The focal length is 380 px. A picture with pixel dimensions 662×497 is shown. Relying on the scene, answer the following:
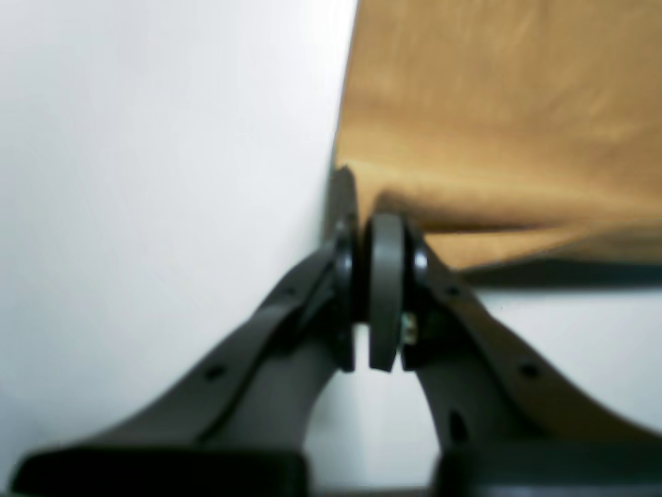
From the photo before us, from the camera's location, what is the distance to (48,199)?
17.6 cm

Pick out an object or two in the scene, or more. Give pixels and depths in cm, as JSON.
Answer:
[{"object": "T-shirt", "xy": [548, 104], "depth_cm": 17.5}]

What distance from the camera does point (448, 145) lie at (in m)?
0.179

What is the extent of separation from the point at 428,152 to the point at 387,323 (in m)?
0.107

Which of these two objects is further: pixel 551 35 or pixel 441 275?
pixel 551 35

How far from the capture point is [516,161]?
0.181 m

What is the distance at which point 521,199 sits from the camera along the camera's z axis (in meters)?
0.177

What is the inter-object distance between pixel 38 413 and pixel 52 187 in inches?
4.27

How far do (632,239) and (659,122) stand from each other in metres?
0.063

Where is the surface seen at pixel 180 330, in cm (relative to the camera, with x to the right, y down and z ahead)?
(-7.1, 4.0, 18.9)

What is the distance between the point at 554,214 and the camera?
0.590 ft

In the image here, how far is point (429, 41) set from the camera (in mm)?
167

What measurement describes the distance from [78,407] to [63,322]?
0.143ft

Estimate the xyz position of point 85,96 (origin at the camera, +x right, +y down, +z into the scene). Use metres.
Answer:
(-0.101, -0.063, 0.169)

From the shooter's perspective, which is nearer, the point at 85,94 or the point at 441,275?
the point at 441,275

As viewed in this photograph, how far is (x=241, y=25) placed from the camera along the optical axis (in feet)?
0.544

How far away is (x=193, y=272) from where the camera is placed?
0.184 m
